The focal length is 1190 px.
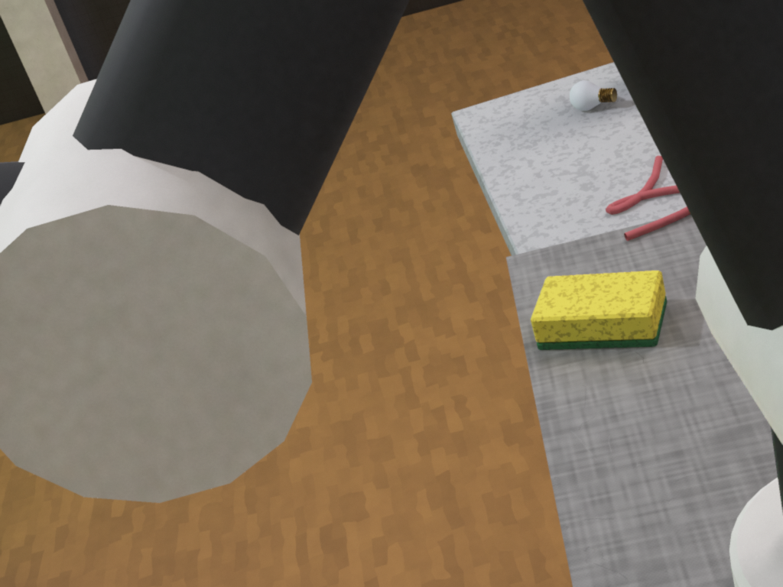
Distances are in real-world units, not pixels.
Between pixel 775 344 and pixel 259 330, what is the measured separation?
237mm

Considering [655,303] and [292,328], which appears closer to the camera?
[292,328]

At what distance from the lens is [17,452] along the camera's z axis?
1.176 ft

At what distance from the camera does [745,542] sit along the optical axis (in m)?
0.606

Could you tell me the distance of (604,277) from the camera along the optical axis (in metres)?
0.857

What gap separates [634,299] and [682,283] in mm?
68

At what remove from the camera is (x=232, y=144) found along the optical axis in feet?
1.153

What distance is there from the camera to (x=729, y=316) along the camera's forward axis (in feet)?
1.728

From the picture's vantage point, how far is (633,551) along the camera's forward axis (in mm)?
669

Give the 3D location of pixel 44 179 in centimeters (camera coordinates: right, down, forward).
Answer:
(-10.2, -3.4, 35.0)

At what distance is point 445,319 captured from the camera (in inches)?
90.07

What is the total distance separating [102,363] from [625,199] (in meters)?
0.704

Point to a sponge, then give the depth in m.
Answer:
(600, 311), 0.823 m

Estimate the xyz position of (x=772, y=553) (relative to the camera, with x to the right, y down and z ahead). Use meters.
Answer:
(0.190, 0.130, 0.595)

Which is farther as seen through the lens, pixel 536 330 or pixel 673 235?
pixel 673 235

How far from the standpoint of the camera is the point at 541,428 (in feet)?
2.558

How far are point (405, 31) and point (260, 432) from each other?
11.370 ft

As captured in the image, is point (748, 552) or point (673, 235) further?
point (673, 235)
